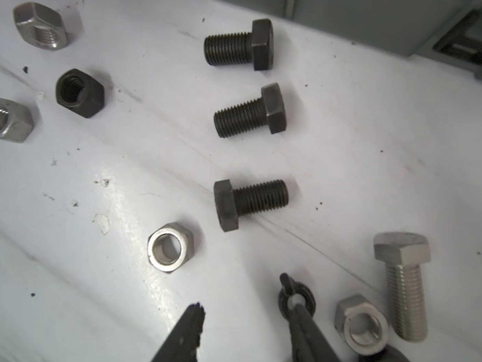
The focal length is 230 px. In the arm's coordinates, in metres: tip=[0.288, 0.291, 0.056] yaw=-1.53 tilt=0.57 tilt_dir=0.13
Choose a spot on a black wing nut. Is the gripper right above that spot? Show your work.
Black wing nut: at (295, 294)
Where the gripper would land: (244, 283)
Error right in the picture ≈ 0.029 m
Error up in the picture ≈ -0.003 m
Picture right, in the arm's axes = (cos(yaw), sin(yaw)) = (cos(-1.53), sin(-1.53)) = (0.041, -0.999)
Picture up, in the arm's axes = (-sin(yaw), cos(yaw)) = (0.999, 0.041)
Move = error right × picture right + error up × picture up = 0.029 × (0.041, -0.999) + (-0.003) × (0.999, 0.041) = (-0.002, -0.029) m
Target = tip + move = (0.288, 0.291) + (-0.002, -0.029) = (0.286, 0.262) m
Length of the move = √((-0.002)² + (-0.029)²) = 0.029 m
Lined up (within 0.02 m)? 0.029 ≥ 0.02, so no
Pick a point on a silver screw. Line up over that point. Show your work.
Silver screw: at (402, 286)
Where the gripper would land: (244, 283)
Error right in the picture ≈ 0.081 m
Error up in the picture ≈ 0.005 m
Picture right, in the arm's axes = (cos(yaw), sin(yaw)) = (cos(-1.53), sin(-1.53)) = (0.041, -0.999)
Picture up, in the arm's axes = (-sin(yaw), cos(yaw)) = (0.999, 0.041)
Move = error right × picture right + error up × picture up = 0.081 × (0.041, -0.999) + 0.005 × (0.999, 0.041) = (0.008, -0.081) m
Target = tip + move = (0.288, 0.291) + (0.008, -0.081) = (0.296, 0.210) m
Length of the move = √(0.008² + (-0.081)²) = 0.081 m
Lined up before moving (within 0.02 m)? 0.081 ≥ 0.02, so no
